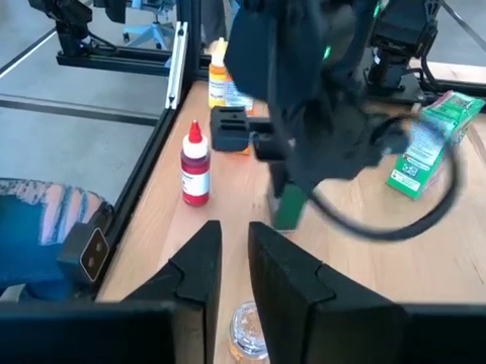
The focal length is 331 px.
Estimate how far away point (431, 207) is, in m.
0.426
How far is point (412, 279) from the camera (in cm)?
35.4
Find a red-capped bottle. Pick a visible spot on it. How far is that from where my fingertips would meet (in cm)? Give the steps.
Where the fingertips would meet: at (239, 236), depth ≈ 10.9 cm
Red-capped bottle: at (196, 168), depth ≈ 37.6 cm
Forward = object depth − fingertip depth = 37.6 − 10.9 = 26.7 cm
Right of the fingertips ≈ -2.3 cm
Down from the fingertips ≈ -3.2 cm
Distance = √(forward² + right² + down²) = √(26.7² + (-2.3)² + (-3.2)²) = 27.0 cm
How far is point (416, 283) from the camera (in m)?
0.351
